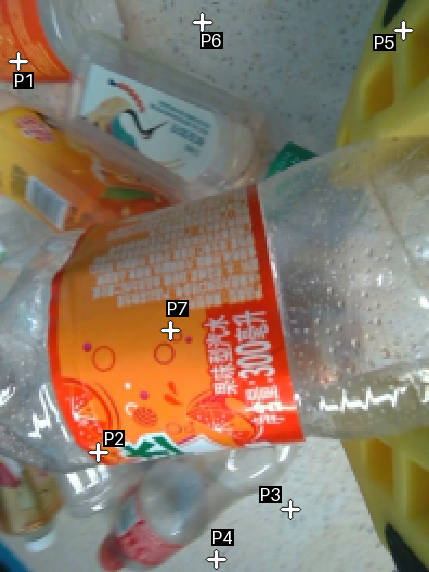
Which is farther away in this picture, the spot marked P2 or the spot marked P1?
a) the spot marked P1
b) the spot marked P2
a) the spot marked P1
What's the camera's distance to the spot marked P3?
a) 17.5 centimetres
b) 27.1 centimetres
b) 27.1 centimetres
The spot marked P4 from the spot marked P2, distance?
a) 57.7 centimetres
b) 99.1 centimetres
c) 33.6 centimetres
c) 33.6 centimetres
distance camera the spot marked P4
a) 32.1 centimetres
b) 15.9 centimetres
a) 32.1 centimetres
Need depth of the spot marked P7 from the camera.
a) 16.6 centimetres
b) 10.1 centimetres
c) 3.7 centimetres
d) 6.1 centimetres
d) 6.1 centimetres
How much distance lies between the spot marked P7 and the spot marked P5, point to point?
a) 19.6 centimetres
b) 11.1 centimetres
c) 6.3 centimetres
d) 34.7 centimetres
c) 6.3 centimetres
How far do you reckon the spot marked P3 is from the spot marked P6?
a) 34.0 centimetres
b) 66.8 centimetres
a) 34.0 centimetres
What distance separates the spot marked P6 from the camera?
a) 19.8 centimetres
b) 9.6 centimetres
a) 19.8 centimetres
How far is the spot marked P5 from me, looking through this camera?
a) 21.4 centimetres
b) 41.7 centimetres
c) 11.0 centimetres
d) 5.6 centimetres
d) 5.6 centimetres
